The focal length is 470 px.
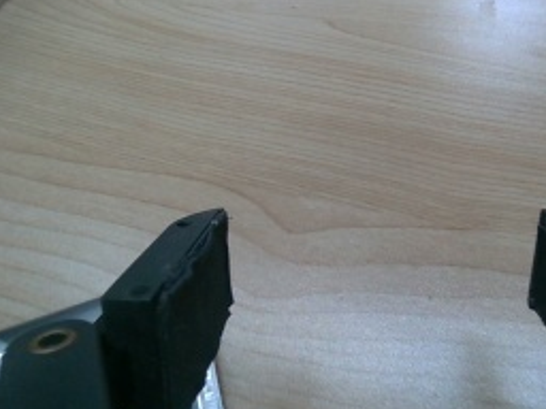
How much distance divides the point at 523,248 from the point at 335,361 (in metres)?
0.070

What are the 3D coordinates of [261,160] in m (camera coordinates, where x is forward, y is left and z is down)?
(0.180, 0.004, -0.017)

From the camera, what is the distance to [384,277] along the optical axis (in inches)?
5.69

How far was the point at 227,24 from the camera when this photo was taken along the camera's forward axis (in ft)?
0.751

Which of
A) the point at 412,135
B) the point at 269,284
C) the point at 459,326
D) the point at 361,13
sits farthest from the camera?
the point at 361,13

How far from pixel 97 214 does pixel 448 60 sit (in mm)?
153

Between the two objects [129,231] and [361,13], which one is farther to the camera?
[361,13]

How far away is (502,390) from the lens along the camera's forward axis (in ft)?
0.393

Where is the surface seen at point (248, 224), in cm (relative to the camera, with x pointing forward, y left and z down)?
(16.6, 0.8, 0.7)

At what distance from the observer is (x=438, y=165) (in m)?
0.163

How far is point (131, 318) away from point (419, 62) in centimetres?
16.6

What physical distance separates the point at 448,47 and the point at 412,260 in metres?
0.103

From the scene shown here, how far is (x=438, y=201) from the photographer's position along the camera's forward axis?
15.5 cm

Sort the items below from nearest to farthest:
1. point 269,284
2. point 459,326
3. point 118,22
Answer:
point 459,326
point 269,284
point 118,22

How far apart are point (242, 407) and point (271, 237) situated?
0.055m

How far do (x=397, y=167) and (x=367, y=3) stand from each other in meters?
0.098

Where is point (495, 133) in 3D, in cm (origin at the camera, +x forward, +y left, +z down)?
(16.5, -8.4, -2.7)

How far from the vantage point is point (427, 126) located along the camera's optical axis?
173mm

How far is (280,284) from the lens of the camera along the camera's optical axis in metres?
0.151

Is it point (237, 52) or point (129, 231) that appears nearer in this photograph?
point (129, 231)

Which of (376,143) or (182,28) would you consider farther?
(182,28)

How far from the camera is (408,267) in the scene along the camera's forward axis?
0.145 meters

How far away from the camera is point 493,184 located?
0.506ft
